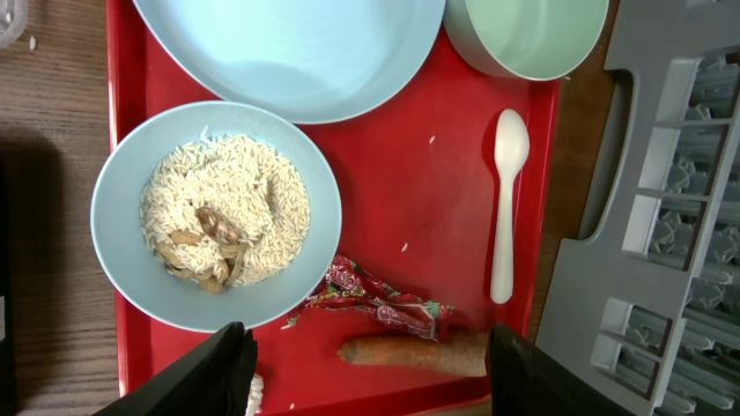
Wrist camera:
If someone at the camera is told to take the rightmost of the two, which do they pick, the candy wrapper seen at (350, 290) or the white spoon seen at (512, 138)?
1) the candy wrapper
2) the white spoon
2

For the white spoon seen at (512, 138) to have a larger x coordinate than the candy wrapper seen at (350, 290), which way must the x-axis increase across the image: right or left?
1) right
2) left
1

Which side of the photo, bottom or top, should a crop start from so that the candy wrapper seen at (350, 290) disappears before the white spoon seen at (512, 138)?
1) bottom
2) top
1

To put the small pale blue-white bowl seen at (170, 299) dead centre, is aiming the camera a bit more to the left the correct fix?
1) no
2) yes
2

